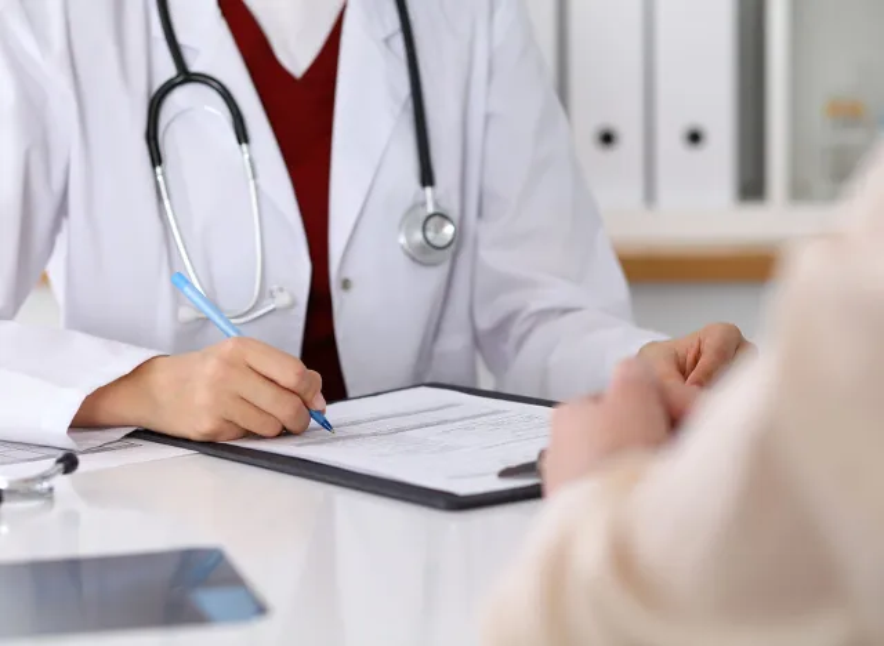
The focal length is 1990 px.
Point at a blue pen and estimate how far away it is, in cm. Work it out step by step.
Pixel: (225, 326)
Edge pixels: (173, 275), (333, 431)
Apparent size = √((333 − 173)² + (431 − 275)²) = 223 px
Real size ≈ 15.5 cm
Depth = focal length × real size ÷ apparent size = 1990 × 15.5 ÷ 223 = 138.3 cm
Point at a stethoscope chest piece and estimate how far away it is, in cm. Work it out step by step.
Pixel: (427, 235)
Edge pixels: (408, 211), (448, 258)
Apparent size = √((448 − 408)² + (258 − 211)²) = 62 px
Real size ≈ 4.9 cm
Depth = focal length × real size ÷ apparent size = 1990 × 4.9 ÷ 62 = 157.3 cm
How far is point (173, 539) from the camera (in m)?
1.044
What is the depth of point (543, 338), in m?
1.594
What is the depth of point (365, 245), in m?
1.591
